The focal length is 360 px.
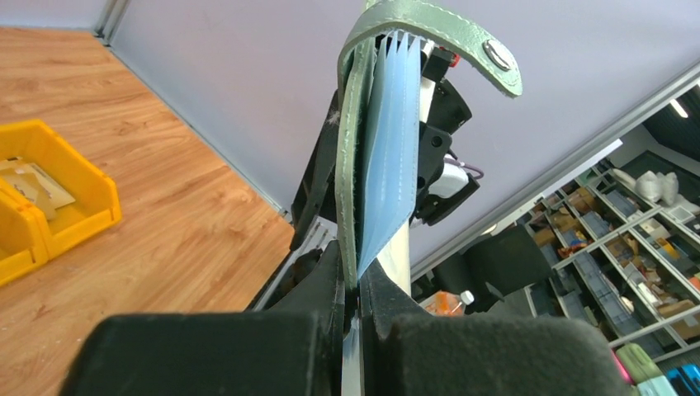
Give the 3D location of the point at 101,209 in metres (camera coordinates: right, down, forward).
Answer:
(-0.398, 0.012, 0.549)

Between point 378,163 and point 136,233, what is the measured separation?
2.081 ft

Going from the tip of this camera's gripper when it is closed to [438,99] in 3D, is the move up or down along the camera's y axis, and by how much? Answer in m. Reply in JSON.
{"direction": "up", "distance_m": 0.112}

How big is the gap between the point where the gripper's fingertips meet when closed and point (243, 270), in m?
0.62

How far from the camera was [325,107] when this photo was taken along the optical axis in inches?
34.48

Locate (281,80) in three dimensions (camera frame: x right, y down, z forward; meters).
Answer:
(-0.185, -0.297, 0.872)

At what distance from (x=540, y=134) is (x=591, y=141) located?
0.10 m

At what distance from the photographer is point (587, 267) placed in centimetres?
455.7

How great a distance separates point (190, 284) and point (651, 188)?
574.2cm

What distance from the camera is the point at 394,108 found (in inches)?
3.95

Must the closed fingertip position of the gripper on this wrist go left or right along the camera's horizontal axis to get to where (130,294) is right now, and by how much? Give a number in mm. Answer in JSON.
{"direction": "left", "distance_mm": 341}

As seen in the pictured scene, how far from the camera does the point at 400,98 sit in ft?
0.33

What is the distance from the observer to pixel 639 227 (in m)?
4.46

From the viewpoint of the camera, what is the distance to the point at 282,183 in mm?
983

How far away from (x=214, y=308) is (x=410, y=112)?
61.5cm

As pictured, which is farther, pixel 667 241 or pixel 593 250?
pixel 593 250

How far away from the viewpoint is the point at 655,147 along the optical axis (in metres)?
5.17

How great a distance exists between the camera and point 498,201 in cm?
86.8

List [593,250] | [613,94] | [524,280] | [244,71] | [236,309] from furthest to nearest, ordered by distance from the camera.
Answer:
[593,250] > [524,280] > [244,71] > [613,94] > [236,309]

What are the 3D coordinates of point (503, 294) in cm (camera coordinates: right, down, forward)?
(100.9, 63.2, 242.6)

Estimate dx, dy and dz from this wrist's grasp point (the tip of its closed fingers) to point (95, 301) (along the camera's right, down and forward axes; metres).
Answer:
(-0.365, 0.121, 0.344)

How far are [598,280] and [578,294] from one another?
300 millimetres

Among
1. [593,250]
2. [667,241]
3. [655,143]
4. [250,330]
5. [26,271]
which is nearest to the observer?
[250,330]

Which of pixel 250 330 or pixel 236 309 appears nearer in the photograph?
pixel 250 330

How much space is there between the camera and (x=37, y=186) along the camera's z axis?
20.46 inches

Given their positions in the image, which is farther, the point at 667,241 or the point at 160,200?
the point at 667,241

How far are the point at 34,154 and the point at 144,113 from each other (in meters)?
0.29
